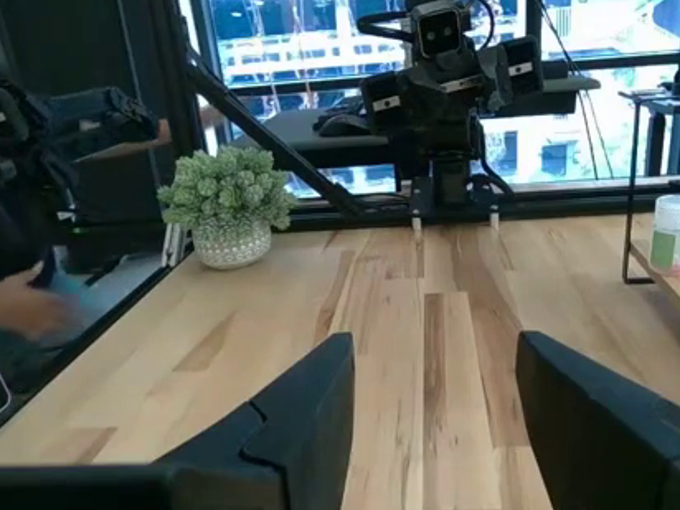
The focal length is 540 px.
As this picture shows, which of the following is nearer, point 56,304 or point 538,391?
point 538,391

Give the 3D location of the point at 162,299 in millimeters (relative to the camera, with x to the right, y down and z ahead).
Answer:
(-193, 49, 610)

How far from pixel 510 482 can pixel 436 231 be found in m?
0.45

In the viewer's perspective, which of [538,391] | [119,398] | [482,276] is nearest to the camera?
[538,391]

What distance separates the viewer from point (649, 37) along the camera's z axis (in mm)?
2440

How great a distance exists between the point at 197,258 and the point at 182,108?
0.20m

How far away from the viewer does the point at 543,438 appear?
0.09 m

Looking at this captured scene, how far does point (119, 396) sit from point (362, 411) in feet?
0.65

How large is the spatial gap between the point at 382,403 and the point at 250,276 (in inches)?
11.78

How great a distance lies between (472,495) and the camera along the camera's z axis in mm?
299

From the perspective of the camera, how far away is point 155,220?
0.84 metres

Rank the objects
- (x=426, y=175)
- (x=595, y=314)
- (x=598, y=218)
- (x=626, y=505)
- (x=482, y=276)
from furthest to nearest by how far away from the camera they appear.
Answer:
1. (x=426, y=175)
2. (x=598, y=218)
3. (x=482, y=276)
4. (x=595, y=314)
5. (x=626, y=505)

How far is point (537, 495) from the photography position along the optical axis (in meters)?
0.29

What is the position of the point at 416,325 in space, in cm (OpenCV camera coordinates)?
(7.2, 6.6, 49.1)

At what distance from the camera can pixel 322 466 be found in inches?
2.98

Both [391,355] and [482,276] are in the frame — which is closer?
[391,355]

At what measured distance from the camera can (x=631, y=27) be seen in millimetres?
2446

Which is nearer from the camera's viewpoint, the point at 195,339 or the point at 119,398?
the point at 119,398

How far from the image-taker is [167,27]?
70.0 cm

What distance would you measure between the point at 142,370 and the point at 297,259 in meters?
0.25

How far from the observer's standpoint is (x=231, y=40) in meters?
2.87

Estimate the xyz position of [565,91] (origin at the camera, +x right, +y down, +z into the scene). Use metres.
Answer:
(0.442, -0.321, 1.012)

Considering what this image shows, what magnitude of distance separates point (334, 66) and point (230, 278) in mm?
2362
